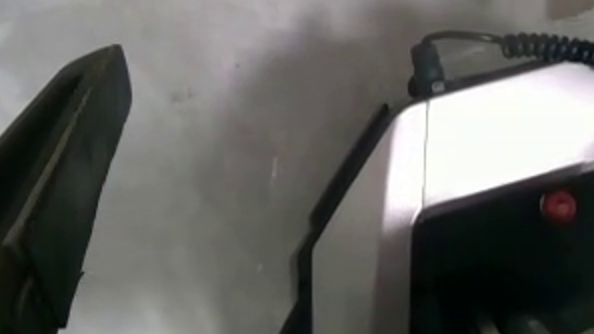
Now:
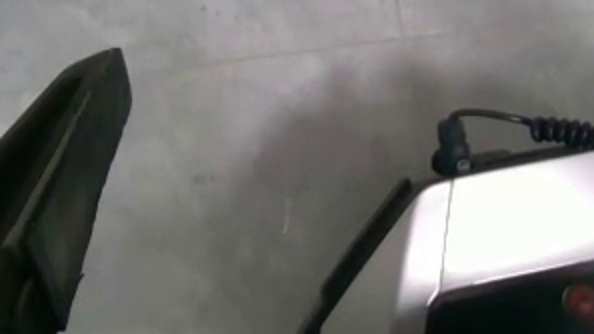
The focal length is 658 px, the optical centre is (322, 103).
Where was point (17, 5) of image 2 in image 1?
out of view
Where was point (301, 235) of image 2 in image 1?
[281, 144]
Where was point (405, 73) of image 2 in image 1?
out of view
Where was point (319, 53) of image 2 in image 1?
out of view
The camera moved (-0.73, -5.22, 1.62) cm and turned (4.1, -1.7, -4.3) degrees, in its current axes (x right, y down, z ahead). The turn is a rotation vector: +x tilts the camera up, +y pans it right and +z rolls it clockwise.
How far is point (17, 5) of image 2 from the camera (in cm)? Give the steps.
Same point in image 1: out of view, so can't triangulate
Estimated depth ~ 77.5 cm
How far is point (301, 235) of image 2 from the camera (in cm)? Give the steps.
Same point in image 1: (281, 144)
Lens distortion: small
Without the rotation = (281, 144) rotated by (-4.1, 1.7, 4.3) degrees = (296, 189)
Shift in y = 189 - 235 = -46 px
Pixels from centre = 189 - 103 = 86 px
Depth = (focal length * move down - pixels from centre * move ahead) / shift = (658 * (-5.22) - 86 * 1.62) / (-46) = (-3434.76 - 139.32) / (-46) = -3574.08 / (-46) = 77.7 cm
